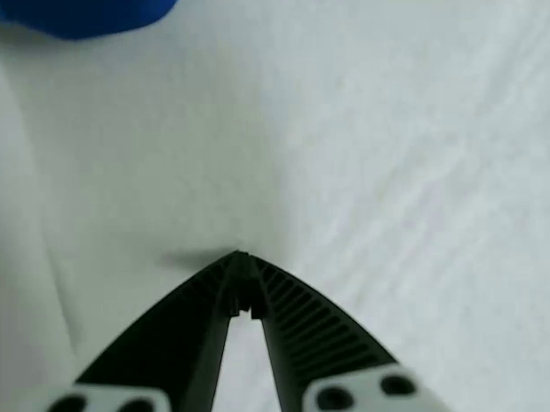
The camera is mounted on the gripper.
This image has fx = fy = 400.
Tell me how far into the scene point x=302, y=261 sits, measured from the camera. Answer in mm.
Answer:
127 millimeters.
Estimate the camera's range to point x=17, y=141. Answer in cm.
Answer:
11.8 centimeters.
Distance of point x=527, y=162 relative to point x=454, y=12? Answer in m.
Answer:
0.050 meters.
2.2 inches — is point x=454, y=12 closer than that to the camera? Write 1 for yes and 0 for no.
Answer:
0
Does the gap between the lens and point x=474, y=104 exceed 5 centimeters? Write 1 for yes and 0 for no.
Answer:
1
